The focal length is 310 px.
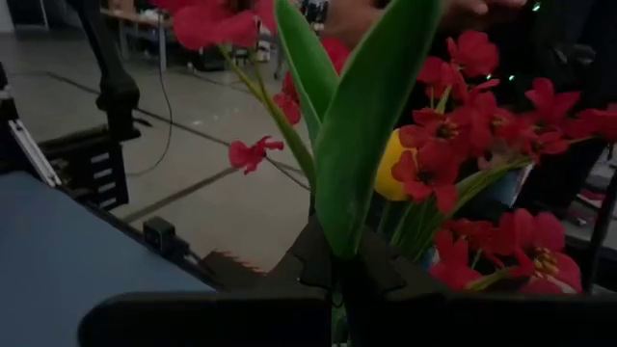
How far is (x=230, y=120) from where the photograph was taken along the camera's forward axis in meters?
3.473

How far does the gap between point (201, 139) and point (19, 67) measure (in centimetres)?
310.6

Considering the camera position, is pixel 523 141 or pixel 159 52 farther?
pixel 159 52

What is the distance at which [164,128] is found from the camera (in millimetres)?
3038

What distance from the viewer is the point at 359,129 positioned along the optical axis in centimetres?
7.2

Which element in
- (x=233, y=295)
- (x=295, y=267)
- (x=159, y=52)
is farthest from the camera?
(x=159, y=52)

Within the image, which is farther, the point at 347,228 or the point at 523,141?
the point at 523,141

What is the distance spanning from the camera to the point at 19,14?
487.1cm

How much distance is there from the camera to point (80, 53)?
506.3cm

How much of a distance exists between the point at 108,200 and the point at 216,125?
8.378 ft

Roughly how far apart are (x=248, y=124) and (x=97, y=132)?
104.03 inches

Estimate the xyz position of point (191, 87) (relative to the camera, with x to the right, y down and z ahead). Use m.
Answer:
(-1.682, -1.257, 4.387)

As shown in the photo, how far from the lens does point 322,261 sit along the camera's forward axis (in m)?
0.070

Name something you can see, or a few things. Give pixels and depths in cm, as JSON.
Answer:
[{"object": "red blossoms", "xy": [483, 125], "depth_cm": 14.8}]

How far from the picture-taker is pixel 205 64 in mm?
5310

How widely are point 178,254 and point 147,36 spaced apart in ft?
18.729

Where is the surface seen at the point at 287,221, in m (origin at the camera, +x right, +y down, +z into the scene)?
(-0.147, 0.291, 2.024)

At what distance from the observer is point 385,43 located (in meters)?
0.066
